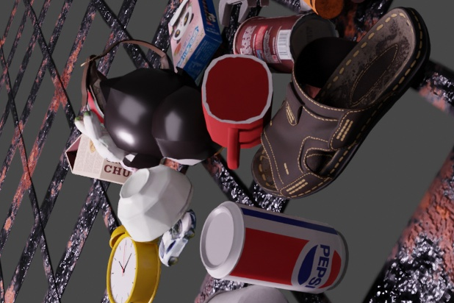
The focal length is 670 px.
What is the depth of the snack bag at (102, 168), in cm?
113.6
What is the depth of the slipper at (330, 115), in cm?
68.6
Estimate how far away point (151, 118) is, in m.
0.834
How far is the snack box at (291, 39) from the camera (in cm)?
78.1
